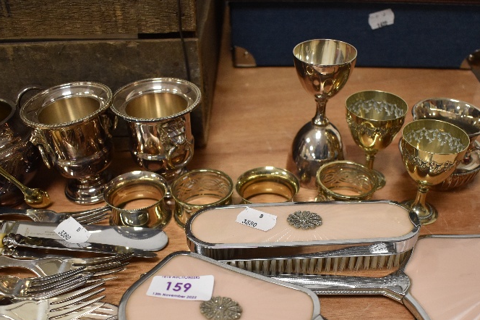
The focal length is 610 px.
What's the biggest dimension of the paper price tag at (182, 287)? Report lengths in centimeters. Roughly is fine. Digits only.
4
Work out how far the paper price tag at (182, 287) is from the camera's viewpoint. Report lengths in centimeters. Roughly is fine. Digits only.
35
